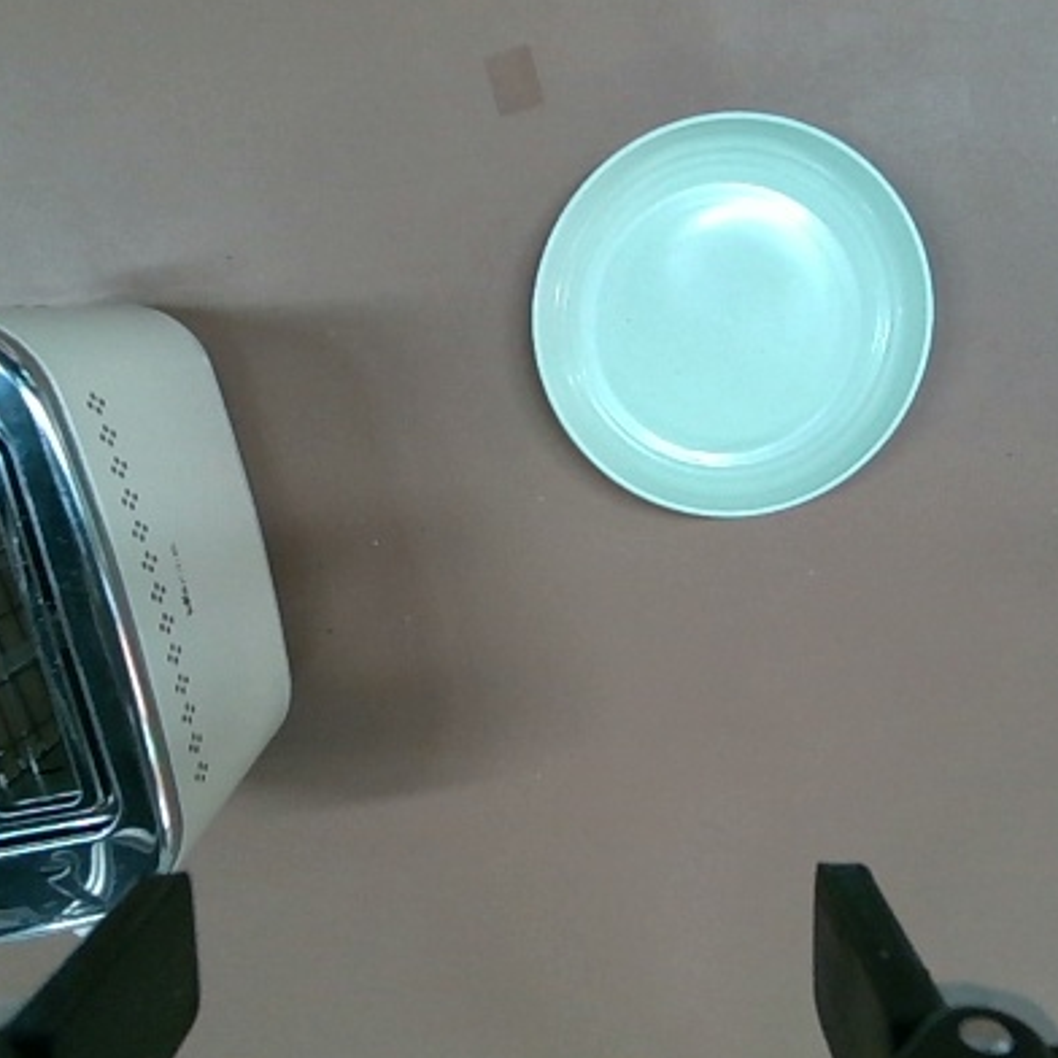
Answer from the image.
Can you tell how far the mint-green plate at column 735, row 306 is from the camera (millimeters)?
535 mm
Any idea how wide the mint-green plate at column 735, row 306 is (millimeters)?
198 mm
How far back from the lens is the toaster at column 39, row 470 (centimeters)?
37.7 cm
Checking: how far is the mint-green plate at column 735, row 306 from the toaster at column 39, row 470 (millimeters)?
330 mm
